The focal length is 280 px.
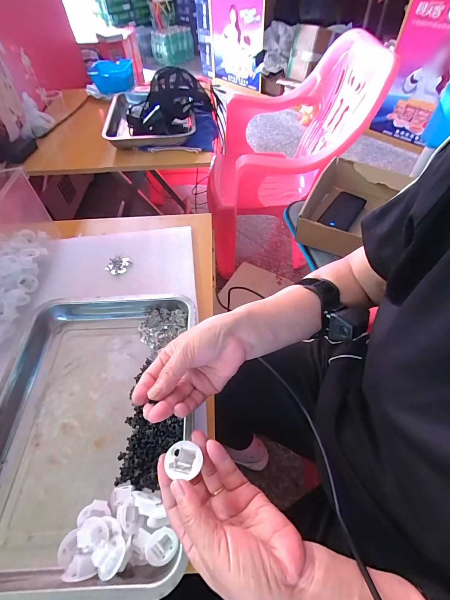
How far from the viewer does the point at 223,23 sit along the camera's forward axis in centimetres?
189.2

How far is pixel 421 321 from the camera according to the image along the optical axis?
23.7 centimetres

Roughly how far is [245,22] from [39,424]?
2522 mm

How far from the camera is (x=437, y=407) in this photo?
0.213m

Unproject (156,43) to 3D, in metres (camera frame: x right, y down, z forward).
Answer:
(-0.491, -1.839, 2.020)

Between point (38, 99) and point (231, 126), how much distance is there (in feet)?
2.254

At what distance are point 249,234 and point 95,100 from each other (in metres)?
0.810

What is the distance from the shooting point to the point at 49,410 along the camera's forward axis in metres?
0.412

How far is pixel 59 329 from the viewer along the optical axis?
1.597ft

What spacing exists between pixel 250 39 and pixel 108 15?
3.379 ft

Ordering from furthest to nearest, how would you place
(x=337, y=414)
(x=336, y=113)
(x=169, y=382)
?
(x=336, y=113) > (x=337, y=414) > (x=169, y=382)

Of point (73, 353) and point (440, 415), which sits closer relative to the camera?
point (440, 415)

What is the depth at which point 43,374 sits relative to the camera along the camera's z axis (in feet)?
1.463

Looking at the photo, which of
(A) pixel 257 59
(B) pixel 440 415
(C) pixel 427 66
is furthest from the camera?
(A) pixel 257 59

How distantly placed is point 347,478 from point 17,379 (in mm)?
491

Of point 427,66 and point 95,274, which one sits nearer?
point 95,274

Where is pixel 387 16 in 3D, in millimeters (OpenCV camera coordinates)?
(1027, -1795, 1784)

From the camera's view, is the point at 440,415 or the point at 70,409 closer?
the point at 440,415

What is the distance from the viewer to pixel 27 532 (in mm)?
328

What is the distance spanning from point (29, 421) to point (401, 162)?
2.138 meters

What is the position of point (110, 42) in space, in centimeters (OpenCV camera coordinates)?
(-50.2, -112.4, 123.3)

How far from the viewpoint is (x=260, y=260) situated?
1.290 metres

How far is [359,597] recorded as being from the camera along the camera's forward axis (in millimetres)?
208
